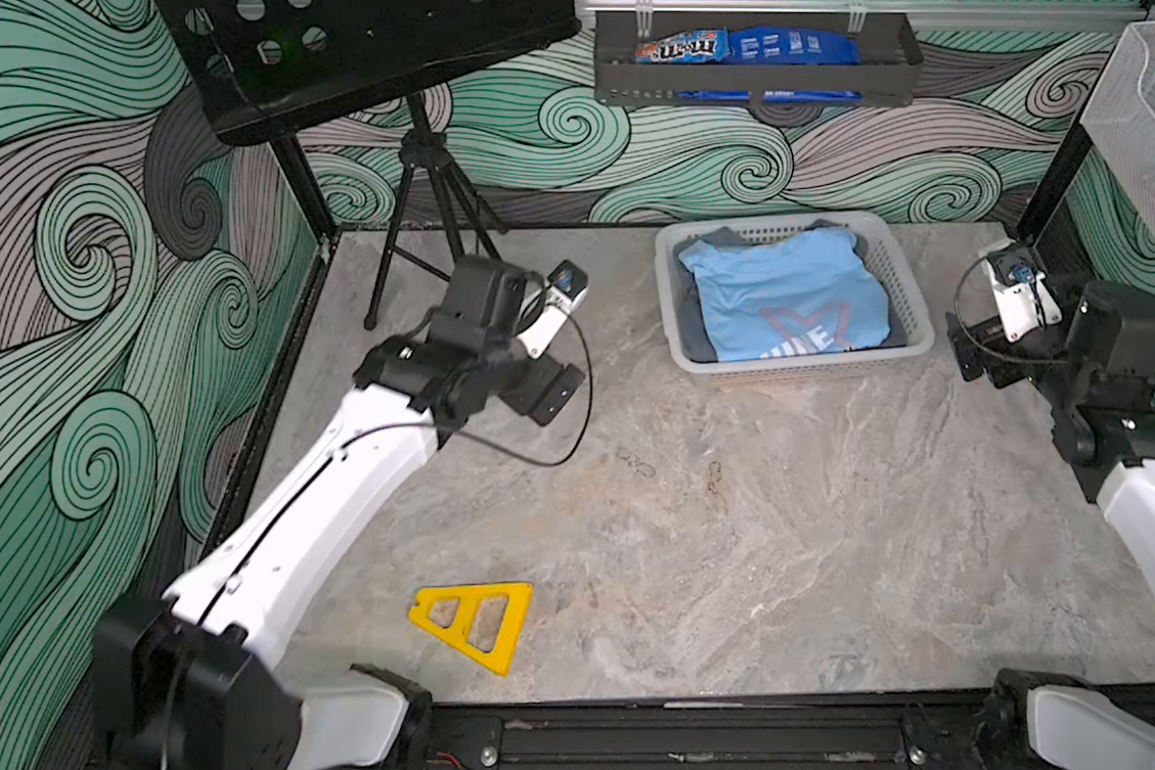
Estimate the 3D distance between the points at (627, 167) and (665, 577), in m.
0.63
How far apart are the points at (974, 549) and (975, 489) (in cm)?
8.0
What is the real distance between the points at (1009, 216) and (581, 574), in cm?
92.4
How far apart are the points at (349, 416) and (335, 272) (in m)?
0.73
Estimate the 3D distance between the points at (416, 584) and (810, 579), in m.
0.46
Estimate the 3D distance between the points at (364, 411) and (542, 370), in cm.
22.2
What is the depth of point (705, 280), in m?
1.05
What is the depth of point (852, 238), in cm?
108.4
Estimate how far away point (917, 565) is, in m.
0.88
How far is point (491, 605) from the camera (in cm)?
85.0
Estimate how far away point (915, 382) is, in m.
1.04
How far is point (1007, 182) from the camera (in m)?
1.22
